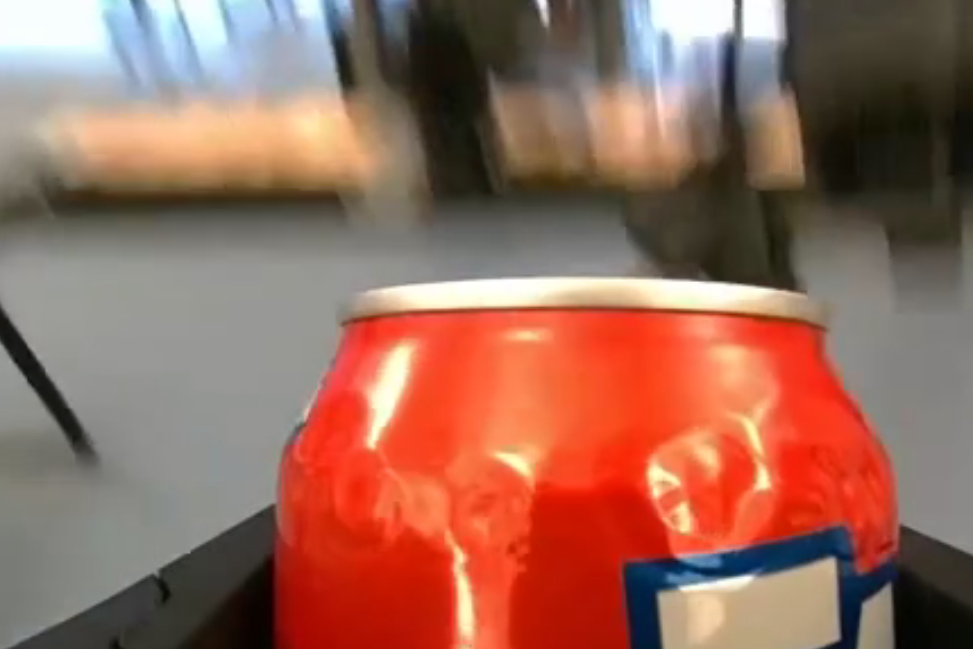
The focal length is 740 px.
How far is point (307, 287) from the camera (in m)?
0.470
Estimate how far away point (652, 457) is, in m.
0.062
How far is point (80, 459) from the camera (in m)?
0.374
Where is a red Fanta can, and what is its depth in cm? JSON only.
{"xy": [588, 529], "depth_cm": 6.1}
